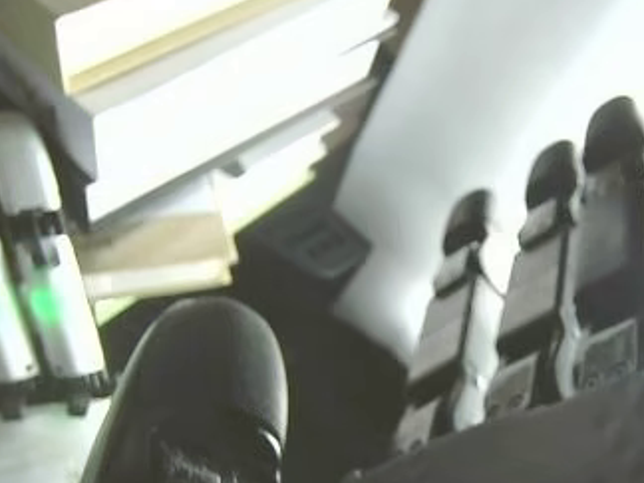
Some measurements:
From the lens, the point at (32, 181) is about 26 cm away.
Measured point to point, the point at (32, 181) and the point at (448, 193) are 37 cm apart.
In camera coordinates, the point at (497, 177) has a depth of 52 cm.
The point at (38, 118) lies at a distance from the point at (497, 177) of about 35 cm.
